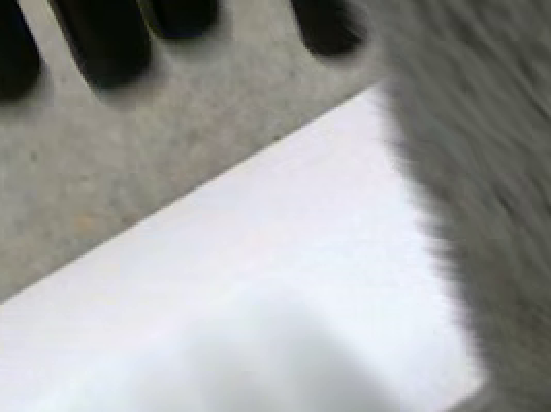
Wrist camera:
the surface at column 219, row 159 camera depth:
0.513 m
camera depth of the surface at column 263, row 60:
0.508 m
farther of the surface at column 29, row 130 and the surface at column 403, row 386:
The surface at column 29, row 130
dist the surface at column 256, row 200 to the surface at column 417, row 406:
0.218 m
